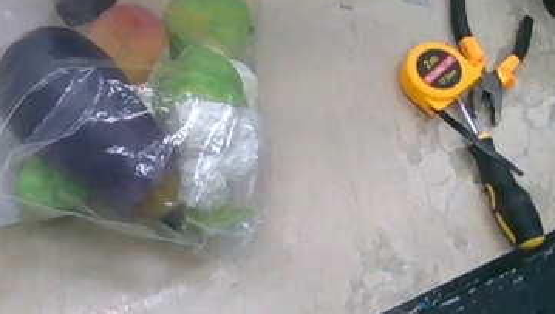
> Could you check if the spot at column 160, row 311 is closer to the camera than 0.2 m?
no
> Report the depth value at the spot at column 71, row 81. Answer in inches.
approx. 14.5 in
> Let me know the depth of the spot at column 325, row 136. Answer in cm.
approx. 56.9 cm
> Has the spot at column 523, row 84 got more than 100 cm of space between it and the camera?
no
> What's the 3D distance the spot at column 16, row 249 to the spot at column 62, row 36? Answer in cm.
approx. 15.0 cm
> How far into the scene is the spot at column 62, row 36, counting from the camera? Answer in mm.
approx. 393 mm
